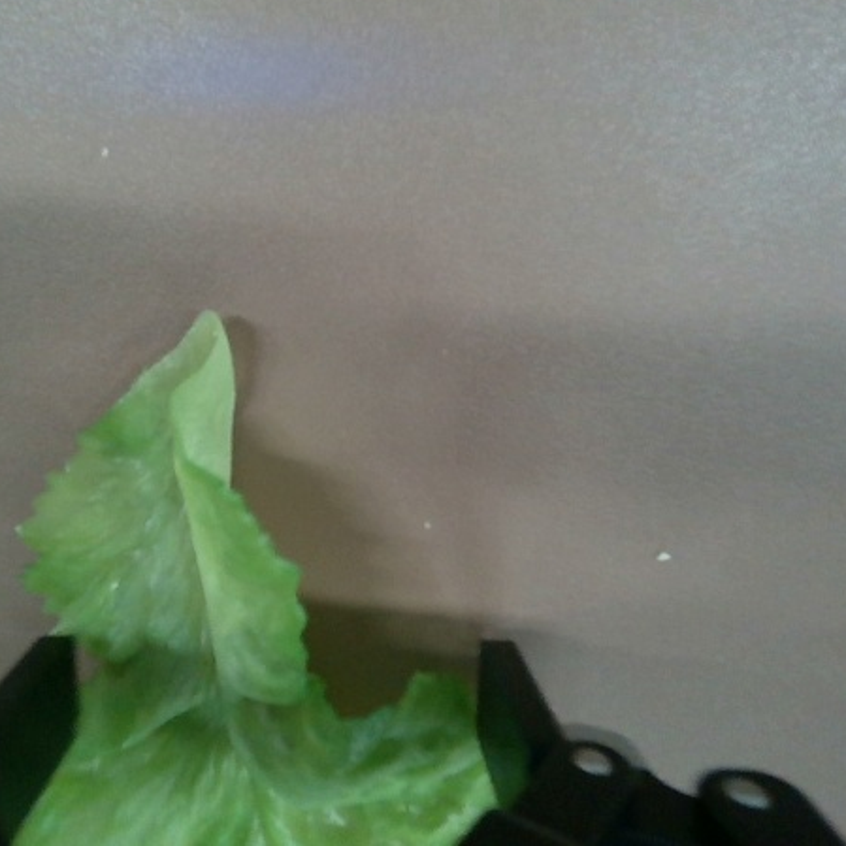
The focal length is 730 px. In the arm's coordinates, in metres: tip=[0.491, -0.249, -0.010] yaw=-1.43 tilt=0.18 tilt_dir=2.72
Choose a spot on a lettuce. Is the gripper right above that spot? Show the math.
Lettuce: pixel (210, 741)
Where the gripper would land: (282, 662)
Gap right in the picture ≈ -0.010 m
Gap up in the picture ≈ -0.001 m
Picture right, in the arm's axes = (cos(yaw), sin(yaw)) = (cos(-1.43), sin(-1.43)) = (0.140, -0.990)
Picture up, in the arm's axes = (-sin(yaw), cos(yaw)) = (0.990, 0.140)
Move = gap right × picture right + gap up × picture up = -0.010 × (0.140, -0.990) + (-0.001) × (0.990, 0.140) = (-0.002, 0.010) m
Goal = tip + move = (0.491, -0.249) + (-0.002, 0.010) = (0.489, -0.239) m
Distance to move = √((-0.002)² + 0.010²) = 0.010 m
Lined up (within 0.02 m)? 0.010 < 0.02, so yes
